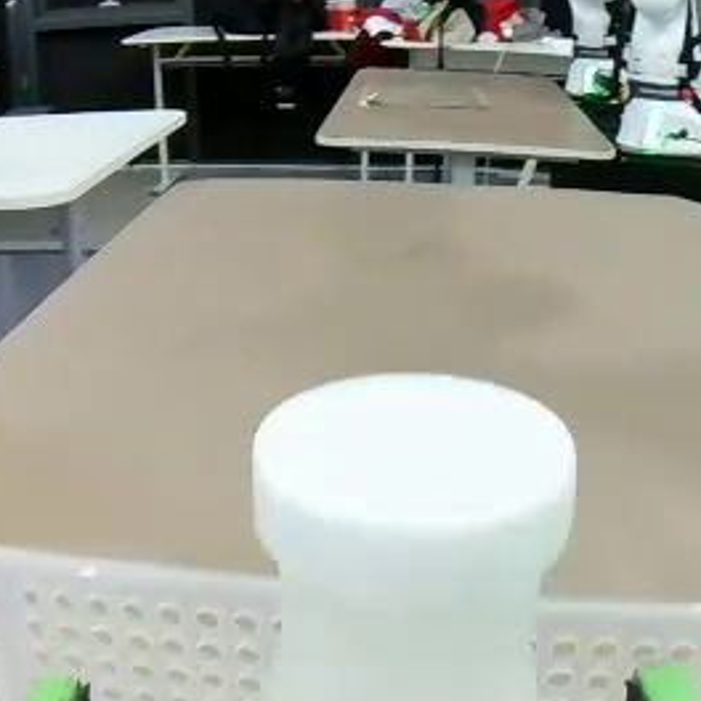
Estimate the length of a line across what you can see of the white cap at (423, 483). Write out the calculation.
Physical span ≈ 4.8 cm
Edges: (256, 483), (574, 483)
Span in pixels = 574 - 256 = 318 px
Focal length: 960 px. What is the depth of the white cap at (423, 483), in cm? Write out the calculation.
Depth = focal length * physical span / span in pixels = 960 * 4.8 / 318 = 14.5 cm
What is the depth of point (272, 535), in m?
0.144
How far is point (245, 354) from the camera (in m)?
0.614
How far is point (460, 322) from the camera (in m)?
0.669
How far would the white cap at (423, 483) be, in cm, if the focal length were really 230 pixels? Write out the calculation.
Depth = focal length * physical span / span in pixels = 230 * 4.8 / 318 = 3.5 cm
